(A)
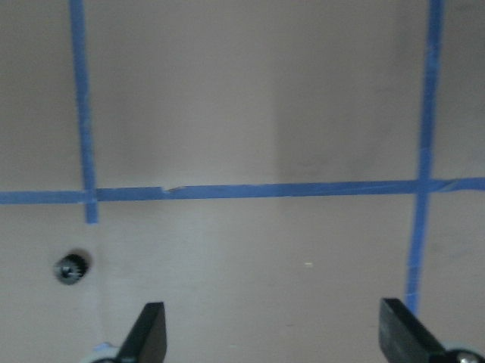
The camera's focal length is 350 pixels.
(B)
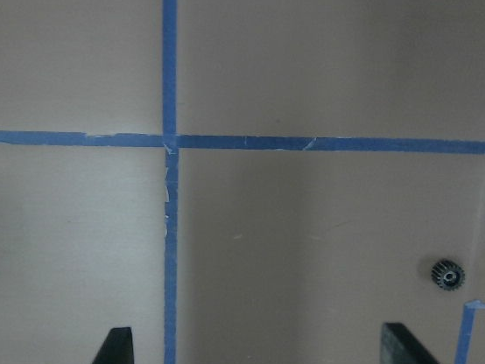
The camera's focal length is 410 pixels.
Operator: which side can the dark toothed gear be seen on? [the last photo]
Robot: Right
